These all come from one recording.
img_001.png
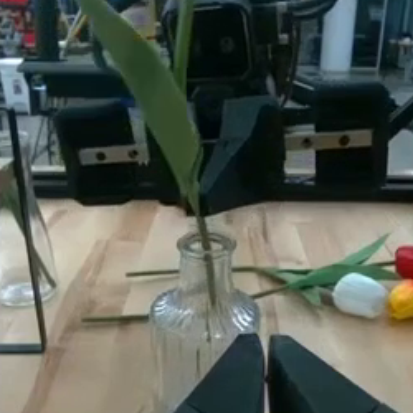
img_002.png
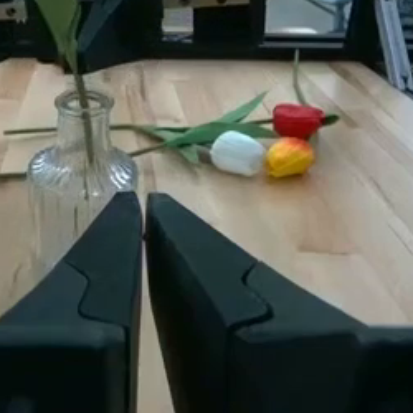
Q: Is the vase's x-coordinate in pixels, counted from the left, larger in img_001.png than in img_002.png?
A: yes
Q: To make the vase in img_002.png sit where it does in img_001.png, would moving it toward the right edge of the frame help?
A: yes
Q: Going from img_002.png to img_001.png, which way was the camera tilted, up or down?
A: up
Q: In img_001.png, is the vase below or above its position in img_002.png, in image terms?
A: below
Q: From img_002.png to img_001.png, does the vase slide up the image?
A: no
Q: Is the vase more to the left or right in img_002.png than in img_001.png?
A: left
